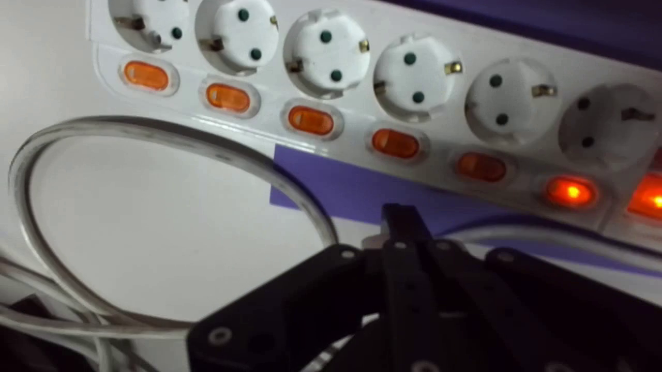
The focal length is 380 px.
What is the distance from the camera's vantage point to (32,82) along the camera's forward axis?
9.19 inches

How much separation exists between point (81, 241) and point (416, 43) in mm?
257

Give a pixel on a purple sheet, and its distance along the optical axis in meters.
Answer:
[336, 181], 0.228 meters

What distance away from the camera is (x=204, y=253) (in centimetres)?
25.9

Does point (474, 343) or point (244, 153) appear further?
point (244, 153)

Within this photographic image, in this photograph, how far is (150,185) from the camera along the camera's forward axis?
0.247m

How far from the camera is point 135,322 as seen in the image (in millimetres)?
285

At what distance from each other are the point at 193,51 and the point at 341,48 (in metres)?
0.070

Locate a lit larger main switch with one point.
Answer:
[649,201]

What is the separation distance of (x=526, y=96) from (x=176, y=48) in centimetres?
16.7

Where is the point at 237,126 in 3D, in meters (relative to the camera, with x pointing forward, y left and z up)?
(0.190, 0.048, 0.031)

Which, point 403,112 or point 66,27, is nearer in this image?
point 403,112

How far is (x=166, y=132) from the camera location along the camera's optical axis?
224mm

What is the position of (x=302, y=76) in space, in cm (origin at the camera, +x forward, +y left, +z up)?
(18.6, 1.5, 5.5)

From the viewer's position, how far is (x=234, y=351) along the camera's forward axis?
82mm

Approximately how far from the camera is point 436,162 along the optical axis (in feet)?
0.594

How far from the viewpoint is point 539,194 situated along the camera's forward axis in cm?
17.9

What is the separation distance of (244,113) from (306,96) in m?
0.032

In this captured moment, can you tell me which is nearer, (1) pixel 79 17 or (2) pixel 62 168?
(1) pixel 79 17
